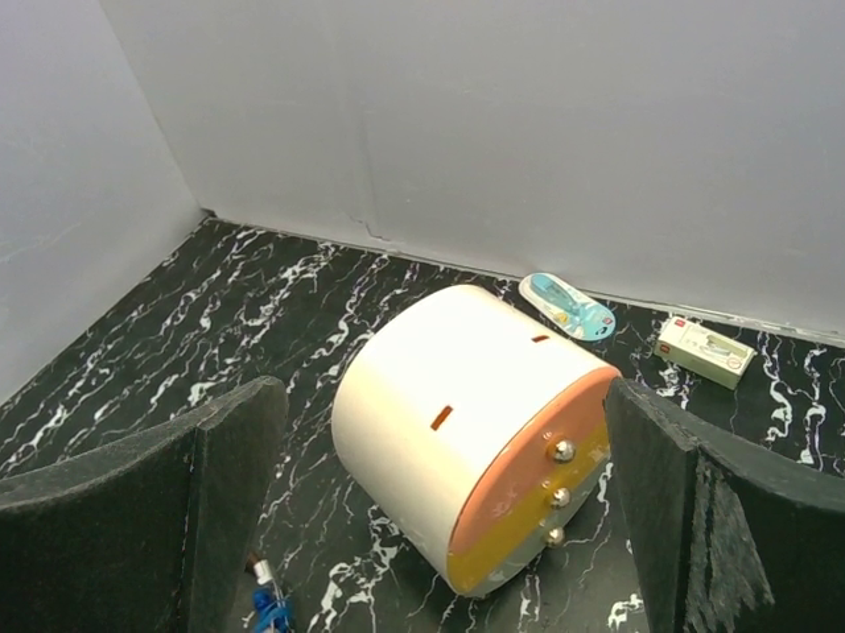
Would moving the gripper 30 centimetres in its pointing direction leave it still before the large cream cylinder? (Y/N) N
Need the left-right offset of the large cream cylinder wrt the fingertips. 0.7 centimetres right
